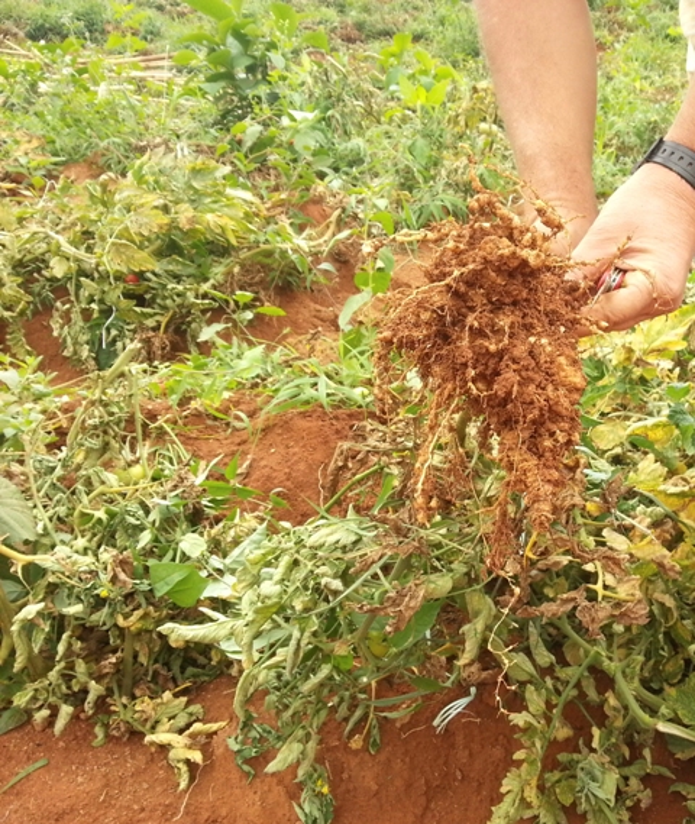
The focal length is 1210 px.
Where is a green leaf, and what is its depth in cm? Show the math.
Pixel: (177, 581)
Endpoints: (149, 569), (201, 594)
Apparent span = √((201 - 149)² + (594 - 569)²) = 58 px
Physical span ≈ 5.4 cm
Depth = focal length · physical span / apparent span = 1210 · 5.4 / 58 = 112.7 cm
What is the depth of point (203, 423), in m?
1.557
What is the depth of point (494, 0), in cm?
140.1
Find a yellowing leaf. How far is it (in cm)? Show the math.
Pixel: (129, 258)
Endpoints: (109, 249), (155, 267)
Apparent span = √((155 - 109)² + (267 - 249)²) = 49 px
Physical span ≈ 7.1 cm
Depth = focal length · physical span / apparent span = 1210 · 7.1 / 49 = 175.3 cm
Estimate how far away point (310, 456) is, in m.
1.444
